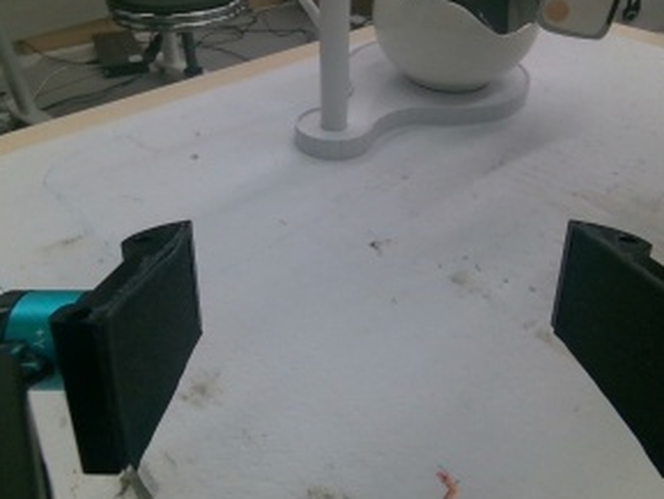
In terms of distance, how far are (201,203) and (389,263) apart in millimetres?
128

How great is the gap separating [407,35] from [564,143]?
0.147m

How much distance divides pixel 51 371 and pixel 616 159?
15.64 inches

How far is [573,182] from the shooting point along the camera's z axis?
34.4 cm

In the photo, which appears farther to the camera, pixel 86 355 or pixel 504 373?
pixel 504 373

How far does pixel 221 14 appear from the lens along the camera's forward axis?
110.5 cm

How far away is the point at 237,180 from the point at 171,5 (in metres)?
0.901

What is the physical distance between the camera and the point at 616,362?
0.281 feet

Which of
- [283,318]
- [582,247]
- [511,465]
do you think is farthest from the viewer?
[283,318]

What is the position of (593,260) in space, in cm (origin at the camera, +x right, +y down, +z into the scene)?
(4.9, 0.2, 9.3)

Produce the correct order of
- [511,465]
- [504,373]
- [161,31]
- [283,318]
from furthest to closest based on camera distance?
[161,31]
[283,318]
[504,373]
[511,465]

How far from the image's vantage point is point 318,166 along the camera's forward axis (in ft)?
1.163

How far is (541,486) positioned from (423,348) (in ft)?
0.242

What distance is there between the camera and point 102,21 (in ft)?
7.049

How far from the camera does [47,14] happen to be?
64.63 inches

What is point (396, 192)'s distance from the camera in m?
0.332

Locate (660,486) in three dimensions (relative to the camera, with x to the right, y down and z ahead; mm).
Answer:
(126, 91, 189)

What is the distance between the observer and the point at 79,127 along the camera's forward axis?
0.396 meters

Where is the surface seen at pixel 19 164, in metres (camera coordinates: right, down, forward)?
(-0.223, -0.061, 0.355)

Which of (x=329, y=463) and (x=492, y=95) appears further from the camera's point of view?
(x=492, y=95)

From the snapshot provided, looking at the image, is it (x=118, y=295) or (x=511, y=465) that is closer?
(x=118, y=295)

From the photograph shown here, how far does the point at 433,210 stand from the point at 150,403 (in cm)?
26.0

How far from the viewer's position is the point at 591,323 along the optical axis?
9.3 cm
